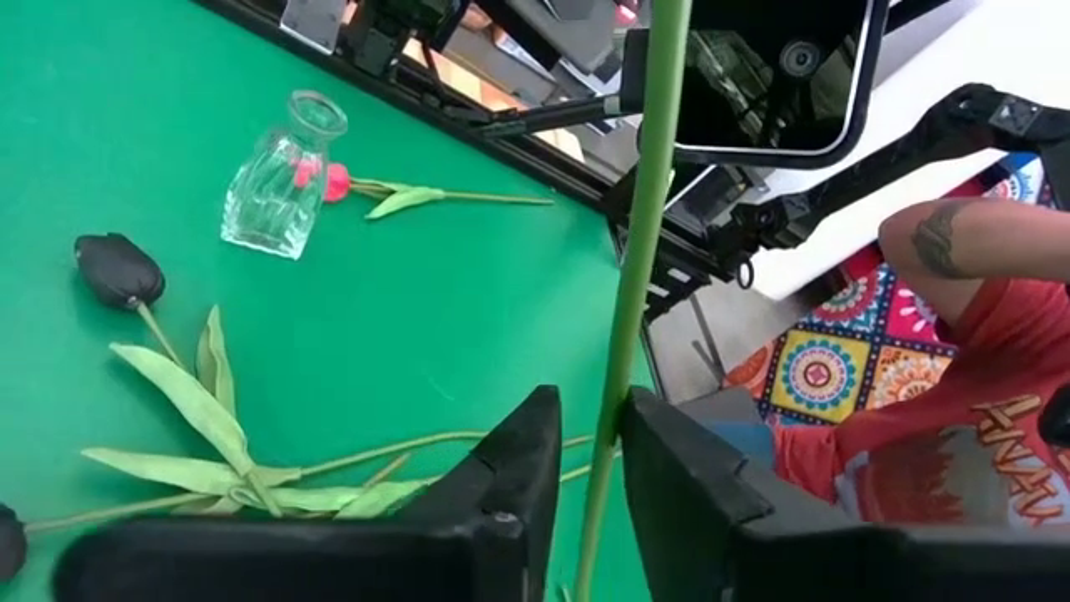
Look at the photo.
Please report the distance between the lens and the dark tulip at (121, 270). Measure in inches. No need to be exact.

11 inches

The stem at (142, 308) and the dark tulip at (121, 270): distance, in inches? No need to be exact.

1 inch

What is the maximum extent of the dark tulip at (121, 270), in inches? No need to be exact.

2 inches

